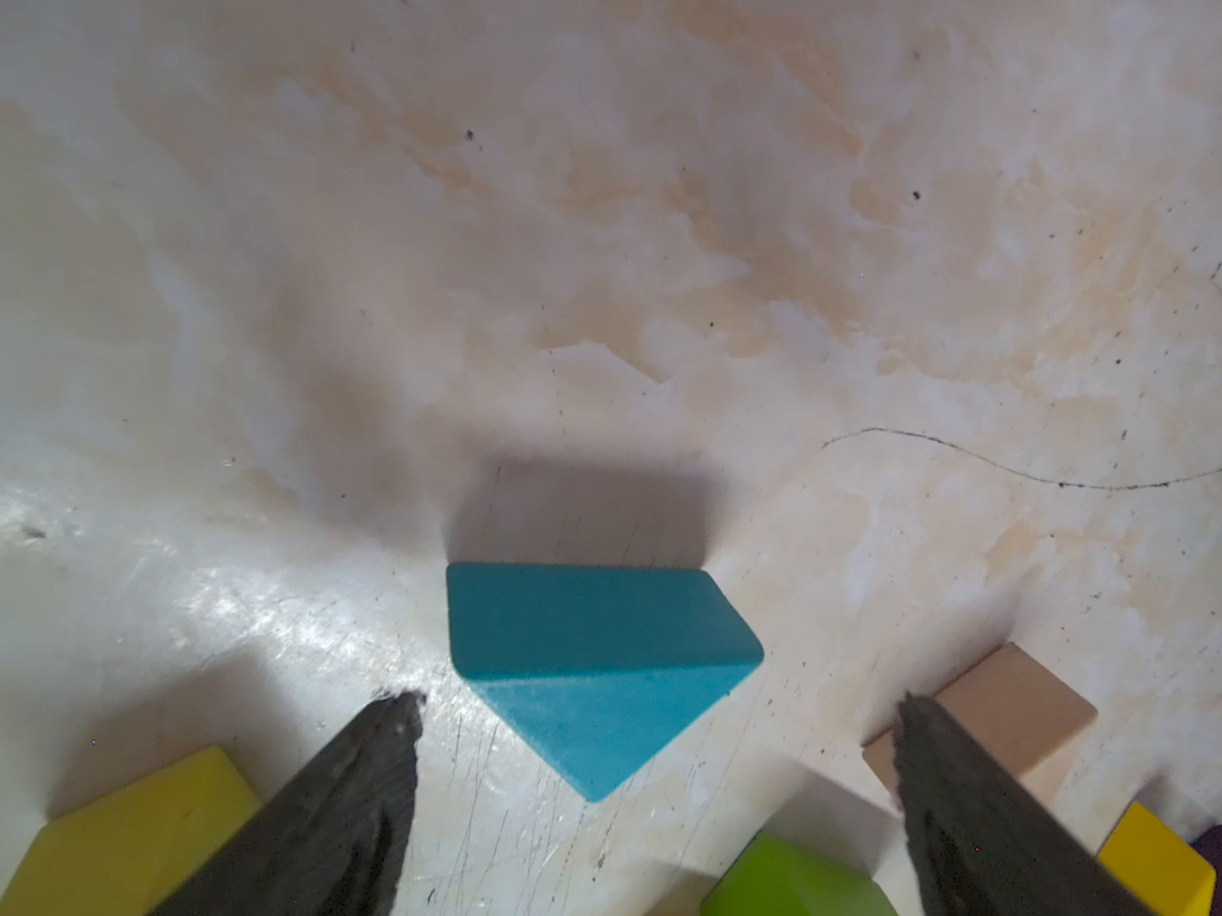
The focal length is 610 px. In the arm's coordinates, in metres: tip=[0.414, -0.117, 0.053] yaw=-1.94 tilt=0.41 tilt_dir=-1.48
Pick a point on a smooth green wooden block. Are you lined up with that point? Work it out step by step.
Smooth green wooden block: pixel (786, 909)
Where the gripper would land: (623, 691)
Gap right in the image ≈ 0.047 m
Gap up in the image ≈ -0.089 m
Image right, in the arm's axes = (cos(yaw), sin(yaw)) = (cos(-1.94), sin(-1.94)) = (-0.361, -0.933)
Image up, in the arm's axes = (-sin(yaw), cos(yaw)) = (0.933, -0.361)
Move = gap right × image right + gap up × image up = 0.047 × (-0.361, -0.933) + (-0.089) × (0.933, -0.361) = (-0.100, -0.012) m
Target = tip + move = (0.414, -0.117) + (-0.100, -0.012) = (0.314, -0.129) m
Length of the move = √((-0.100)² + (-0.012)²) = 0.101 m
Lined up (within 0.02 m)? 0.101 ≥ 0.02, so no
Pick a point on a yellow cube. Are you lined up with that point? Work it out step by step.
Yellow cube: pixel (1159, 867)
Where the gripper would land: (623, 691)
Gap right in the image ≈ 0.219 m
Gap up in the image ≈ -0.156 m
Image right, in the arm's axes = (cos(yaw), sin(yaw)) = (cos(-1.94), sin(-1.94)) = (-0.361, -0.933)
Image up, in the arm's axes = (-sin(yaw), cos(yaw)) = (0.933, -0.361)
Move = gap right × image right + gap up × image up = 0.219 × (-0.361, -0.933) + (-0.156) × (0.933, -0.361) = (-0.225, -0.148) m
Target = tip + move = (0.414, -0.117) + (-0.225, -0.148) = (0.189, -0.265) m
Length of the move = √((-0.225)² + (-0.148)²) = 0.269 m
Lined up (within 0.02 m)? 0.269 ≥ 0.02, so no
